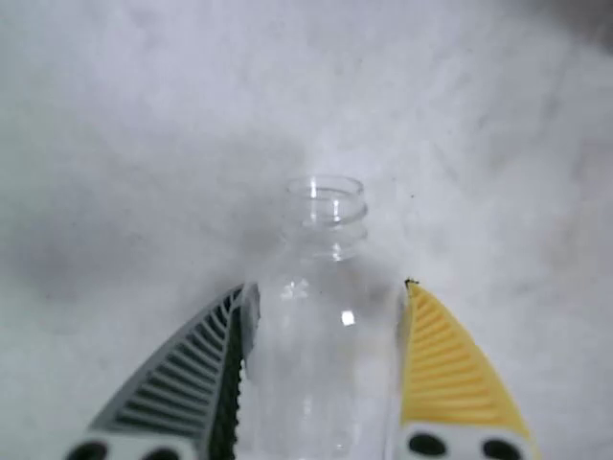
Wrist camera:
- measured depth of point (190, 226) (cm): 12.2
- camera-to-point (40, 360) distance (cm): 13.6
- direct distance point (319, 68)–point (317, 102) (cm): 0.8
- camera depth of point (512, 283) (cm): 13.0
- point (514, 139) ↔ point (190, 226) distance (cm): 9.2
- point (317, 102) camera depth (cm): 11.2
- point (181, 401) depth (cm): 8.3
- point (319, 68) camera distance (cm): 10.9
